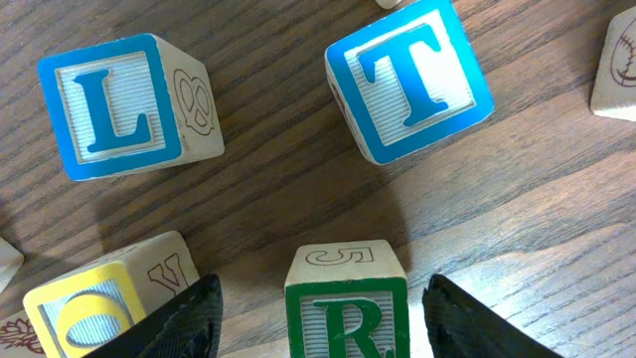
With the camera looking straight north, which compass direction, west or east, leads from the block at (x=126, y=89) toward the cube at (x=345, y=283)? east
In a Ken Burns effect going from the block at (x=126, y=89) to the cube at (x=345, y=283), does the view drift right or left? right
